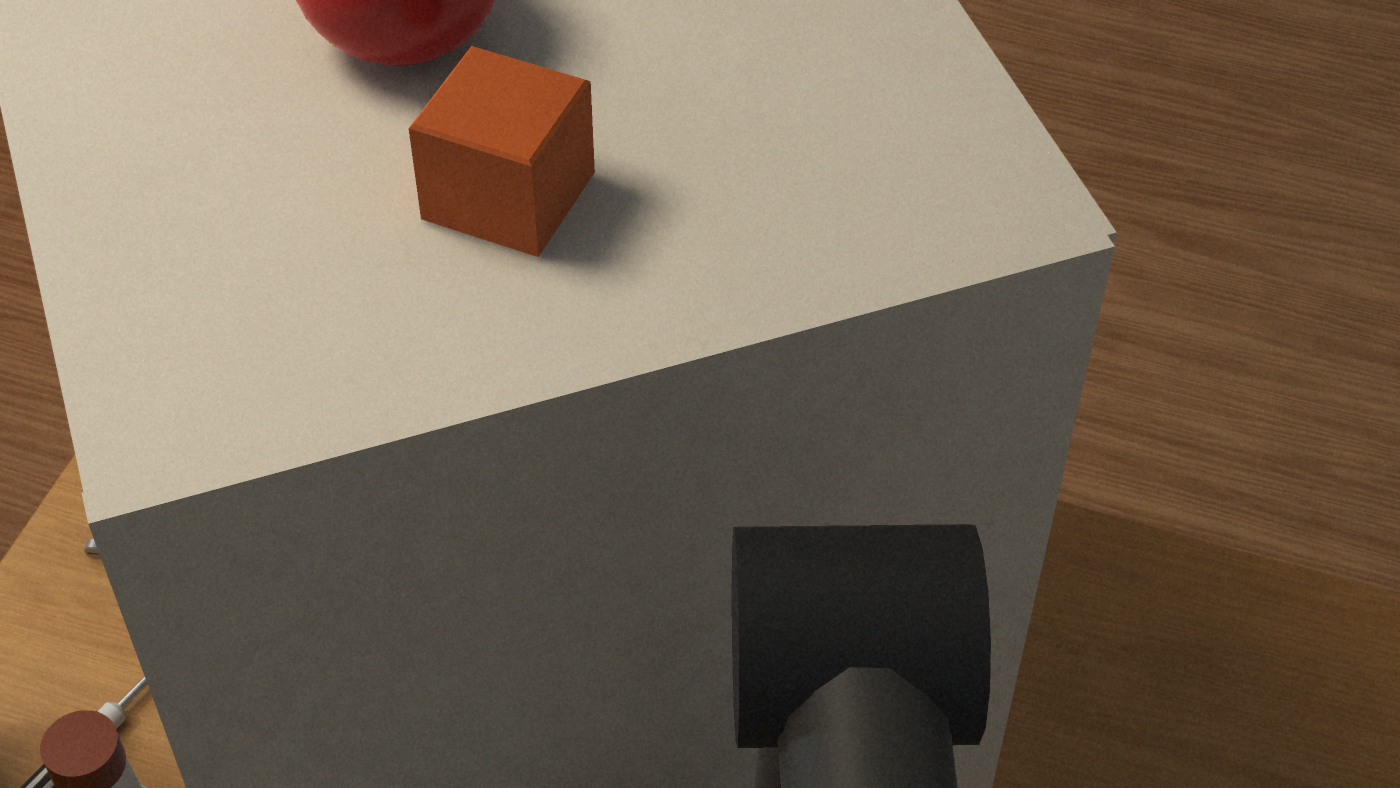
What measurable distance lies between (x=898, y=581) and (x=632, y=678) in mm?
244

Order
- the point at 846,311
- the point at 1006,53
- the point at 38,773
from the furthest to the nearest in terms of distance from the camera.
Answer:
the point at 1006,53 → the point at 38,773 → the point at 846,311

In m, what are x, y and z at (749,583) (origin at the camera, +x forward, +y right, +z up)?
(0.482, 0.012, -0.044)

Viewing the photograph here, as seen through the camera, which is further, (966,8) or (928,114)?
(966,8)

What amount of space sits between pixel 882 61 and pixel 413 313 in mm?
182

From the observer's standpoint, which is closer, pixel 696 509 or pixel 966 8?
pixel 696 509

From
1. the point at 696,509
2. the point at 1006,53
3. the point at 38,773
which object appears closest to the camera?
the point at 696,509

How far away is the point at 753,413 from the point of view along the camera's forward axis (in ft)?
2.044

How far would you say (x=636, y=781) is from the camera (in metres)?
0.765

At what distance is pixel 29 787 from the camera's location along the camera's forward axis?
105.0cm

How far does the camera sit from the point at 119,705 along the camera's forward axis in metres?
1.085

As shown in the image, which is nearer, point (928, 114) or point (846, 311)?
point (846, 311)

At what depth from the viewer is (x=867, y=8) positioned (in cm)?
69.6

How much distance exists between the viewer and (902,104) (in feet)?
2.183

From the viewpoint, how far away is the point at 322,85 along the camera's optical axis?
2.197 feet

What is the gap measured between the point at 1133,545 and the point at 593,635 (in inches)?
22.05

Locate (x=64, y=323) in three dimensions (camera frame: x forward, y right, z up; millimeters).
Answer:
(603, -185, 20)

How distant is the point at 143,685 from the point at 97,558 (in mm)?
97

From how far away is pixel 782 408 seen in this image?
62.6cm

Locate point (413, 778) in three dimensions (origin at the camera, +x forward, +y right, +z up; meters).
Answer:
(0.709, -0.098, -0.131)

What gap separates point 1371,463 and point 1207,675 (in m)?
1.065

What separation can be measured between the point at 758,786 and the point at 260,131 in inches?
10.12

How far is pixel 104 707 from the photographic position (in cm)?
108.1
